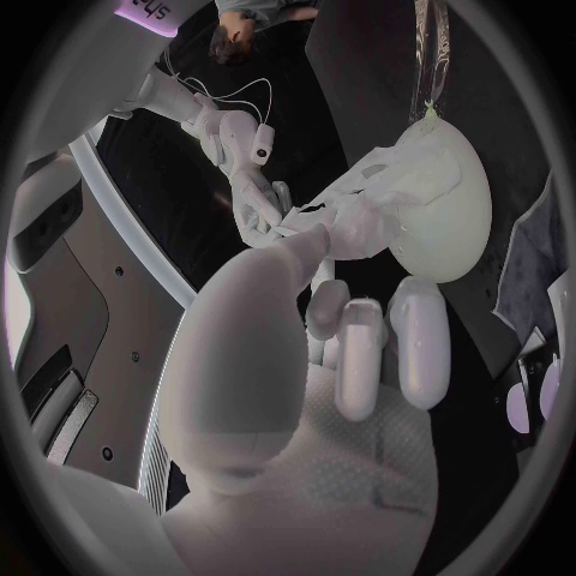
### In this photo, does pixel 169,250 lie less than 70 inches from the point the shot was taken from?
Yes.

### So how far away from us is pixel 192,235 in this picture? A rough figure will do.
Roughly 113 centimetres.

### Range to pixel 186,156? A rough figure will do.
Roughly 80 centimetres.

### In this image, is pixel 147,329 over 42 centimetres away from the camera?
Yes.

